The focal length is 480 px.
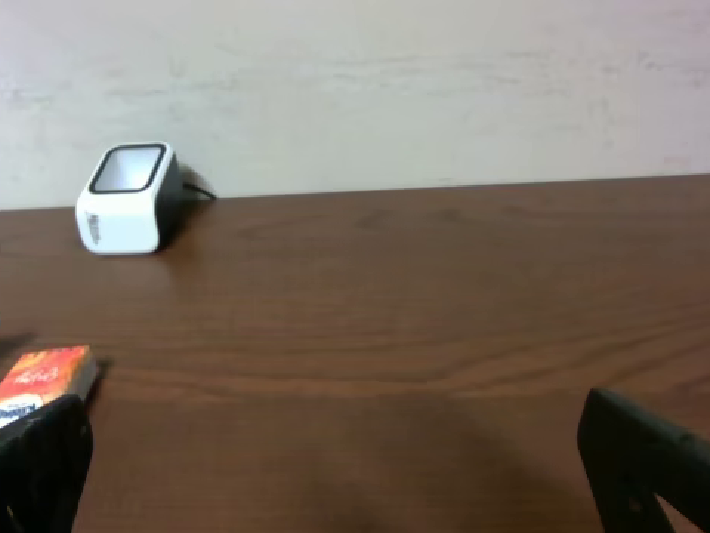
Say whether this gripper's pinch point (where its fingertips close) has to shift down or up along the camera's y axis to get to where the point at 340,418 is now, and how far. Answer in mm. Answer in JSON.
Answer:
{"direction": "down", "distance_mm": 60}

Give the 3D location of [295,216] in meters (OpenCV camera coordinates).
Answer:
(-0.069, -0.056, 0.545)

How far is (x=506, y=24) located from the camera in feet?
1.660

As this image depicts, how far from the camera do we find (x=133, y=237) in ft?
1.572

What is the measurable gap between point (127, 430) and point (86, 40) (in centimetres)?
44.2

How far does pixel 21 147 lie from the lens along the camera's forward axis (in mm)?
575

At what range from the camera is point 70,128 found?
1.842ft

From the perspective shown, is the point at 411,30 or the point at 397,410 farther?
the point at 411,30

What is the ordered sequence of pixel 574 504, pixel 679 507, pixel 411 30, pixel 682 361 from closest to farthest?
1. pixel 679 507
2. pixel 574 504
3. pixel 682 361
4. pixel 411 30

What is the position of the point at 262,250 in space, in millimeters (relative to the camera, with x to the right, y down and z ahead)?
(-94, -16, 482)

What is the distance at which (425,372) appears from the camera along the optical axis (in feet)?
1.079

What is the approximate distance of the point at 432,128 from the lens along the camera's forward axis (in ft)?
1.838

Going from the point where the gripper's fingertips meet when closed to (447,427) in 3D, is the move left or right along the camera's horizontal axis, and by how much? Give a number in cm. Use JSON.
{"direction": "right", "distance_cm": 6.0}

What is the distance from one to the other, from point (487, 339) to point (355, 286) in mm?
122

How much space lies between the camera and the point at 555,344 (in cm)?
34.6

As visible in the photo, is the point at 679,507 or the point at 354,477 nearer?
the point at 679,507

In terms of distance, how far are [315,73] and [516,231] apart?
276 mm

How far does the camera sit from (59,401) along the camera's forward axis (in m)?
0.084

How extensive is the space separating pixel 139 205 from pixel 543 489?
416 mm

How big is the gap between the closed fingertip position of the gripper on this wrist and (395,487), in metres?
0.185

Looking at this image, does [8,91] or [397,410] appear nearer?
[397,410]

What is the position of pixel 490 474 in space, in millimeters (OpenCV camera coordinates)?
(73, 112, 262)

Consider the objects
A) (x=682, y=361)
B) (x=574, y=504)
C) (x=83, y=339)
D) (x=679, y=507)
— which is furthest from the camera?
(x=83, y=339)

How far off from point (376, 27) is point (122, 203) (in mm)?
321

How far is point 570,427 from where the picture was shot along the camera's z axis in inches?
11.23

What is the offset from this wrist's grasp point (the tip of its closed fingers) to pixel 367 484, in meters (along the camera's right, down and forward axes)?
(0.012, 0.083, 0.165)

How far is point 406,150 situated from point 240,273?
0.833 ft
